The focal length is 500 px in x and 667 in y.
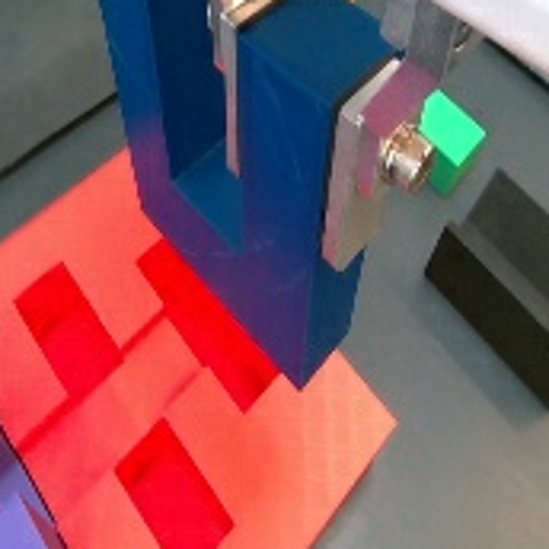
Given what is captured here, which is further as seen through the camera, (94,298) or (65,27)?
(65,27)

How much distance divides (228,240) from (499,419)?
0.257 metres

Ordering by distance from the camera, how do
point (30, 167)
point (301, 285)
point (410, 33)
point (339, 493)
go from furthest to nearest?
point (30, 167), point (339, 493), point (301, 285), point (410, 33)

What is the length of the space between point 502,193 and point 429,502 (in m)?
0.199

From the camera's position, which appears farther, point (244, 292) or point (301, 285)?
point (244, 292)

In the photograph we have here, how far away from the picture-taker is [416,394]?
35.7cm

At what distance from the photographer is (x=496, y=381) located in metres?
0.367

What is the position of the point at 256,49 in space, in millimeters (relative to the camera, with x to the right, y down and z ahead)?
(-5, -44, 131)

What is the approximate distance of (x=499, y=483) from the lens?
1.100 feet

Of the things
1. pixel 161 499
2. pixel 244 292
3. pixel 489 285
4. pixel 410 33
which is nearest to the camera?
pixel 410 33

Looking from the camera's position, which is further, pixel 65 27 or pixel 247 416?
pixel 65 27

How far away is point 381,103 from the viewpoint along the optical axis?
118 millimetres

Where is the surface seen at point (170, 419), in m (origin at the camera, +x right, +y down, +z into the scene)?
(-0.058, 0.061, 0.279)

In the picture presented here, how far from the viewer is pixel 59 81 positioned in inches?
16.37

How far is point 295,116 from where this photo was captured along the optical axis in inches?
5.14

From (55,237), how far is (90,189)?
35 millimetres

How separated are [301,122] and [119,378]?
0.206 meters

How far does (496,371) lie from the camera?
1.215ft

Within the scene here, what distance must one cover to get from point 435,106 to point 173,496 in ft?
1.065

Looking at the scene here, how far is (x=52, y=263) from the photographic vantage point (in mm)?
312

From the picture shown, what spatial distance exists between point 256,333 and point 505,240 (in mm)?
283

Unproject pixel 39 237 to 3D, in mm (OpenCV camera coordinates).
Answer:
(-151, -18, 318)

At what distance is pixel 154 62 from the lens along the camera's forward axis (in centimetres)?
17.2
